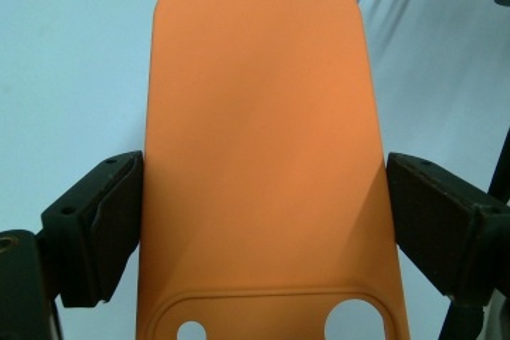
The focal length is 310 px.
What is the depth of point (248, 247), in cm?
8.2
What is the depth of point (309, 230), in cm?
8.4
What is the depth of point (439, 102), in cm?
23.7
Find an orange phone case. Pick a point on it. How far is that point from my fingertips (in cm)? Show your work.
Where the fingertips would meet: at (272, 175), depth ≈ 11.2 cm
Orange phone case: at (268, 241), depth ≈ 8.3 cm
Forward = object depth - fingertip depth = 8.3 - 11.2 = -2.9 cm
Right of the fingertips ≈ -0.4 cm
Down from the fingertips ≈ 1.7 cm
Straight-line distance = √(forward² + right² + down²) = √((-2.9)² + (-0.4)² + 1.7²) = 3.4 cm
